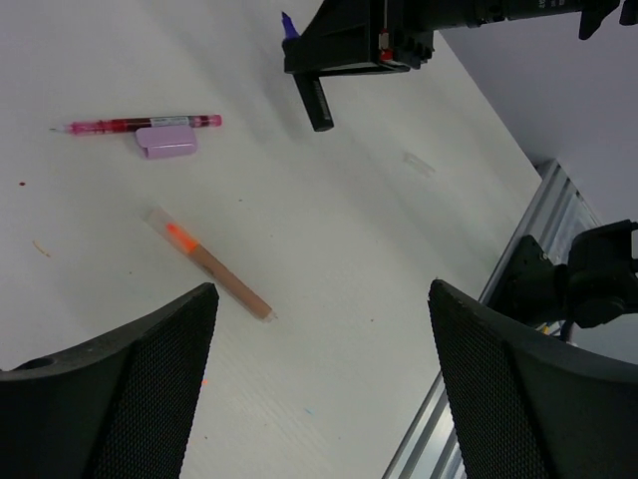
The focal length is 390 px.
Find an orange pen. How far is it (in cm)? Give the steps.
Pixel: (160, 220)
Edge pixels: (152, 213), (271, 319)
Span in the image = √((271 − 152)² + (319 − 213)²) = 159 px
True span ≈ 12.1 cm
Distance from the camera = focal length × true span ÷ span in the image = 390 × 12.1 ÷ 159 = 29.7 cm
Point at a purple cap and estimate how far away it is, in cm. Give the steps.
Pixel: (160, 142)
Edge pixels: (139, 144), (196, 140)
Span in the image = √((196 − 139)² + (144 − 140)²) = 57 px
True span ≈ 4.1 cm
Distance from the camera = focal length × true span ÷ span in the image = 390 × 4.1 ÷ 57 = 28.1 cm
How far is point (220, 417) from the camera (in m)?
0.273
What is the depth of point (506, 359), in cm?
8.5
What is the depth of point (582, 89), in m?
0.567
